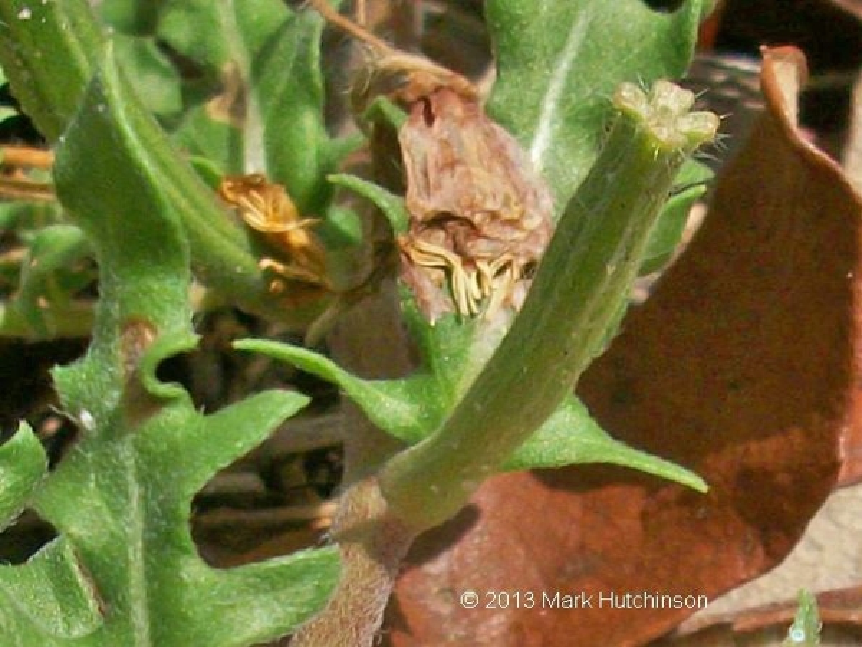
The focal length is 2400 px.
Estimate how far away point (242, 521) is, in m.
0.201
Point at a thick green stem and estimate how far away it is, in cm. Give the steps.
Position in the image: (558, 306)
Edges: (420, 526), (691, 95)
Apparent span = sqrt((691 - 420)^2 + (526 - 95)^2) = 509 px
Actual span: about 3.0 cm
Depth = focal length * actual span / apparent span = 2400 * 3.0 / 509 = 14.1 cm
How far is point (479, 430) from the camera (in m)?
0.156
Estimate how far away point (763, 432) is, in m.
0.187
